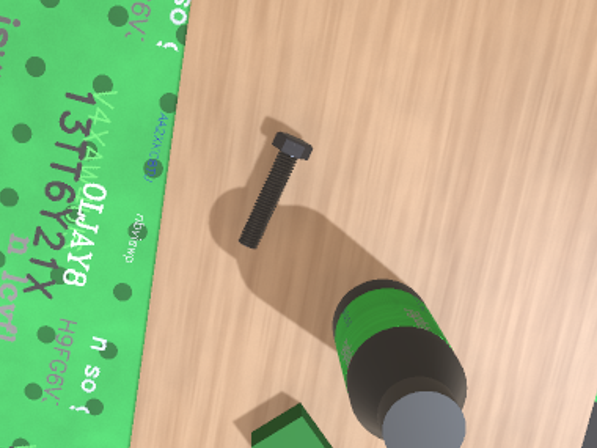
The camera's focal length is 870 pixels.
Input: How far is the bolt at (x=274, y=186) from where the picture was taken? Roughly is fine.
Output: about 0.39 metres
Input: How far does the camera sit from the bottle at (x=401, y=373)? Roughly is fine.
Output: about 0.33 metres
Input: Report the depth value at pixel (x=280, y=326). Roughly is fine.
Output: about 0.42 metres
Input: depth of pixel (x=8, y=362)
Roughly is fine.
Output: about 0.42 metres
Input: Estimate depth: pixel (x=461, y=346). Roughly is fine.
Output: about 0.43 metres
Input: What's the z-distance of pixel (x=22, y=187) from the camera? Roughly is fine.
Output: about 0.40 metres
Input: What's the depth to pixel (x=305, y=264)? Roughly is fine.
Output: about 0.41 metres
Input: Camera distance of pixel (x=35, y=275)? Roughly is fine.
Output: about 0.41 metres
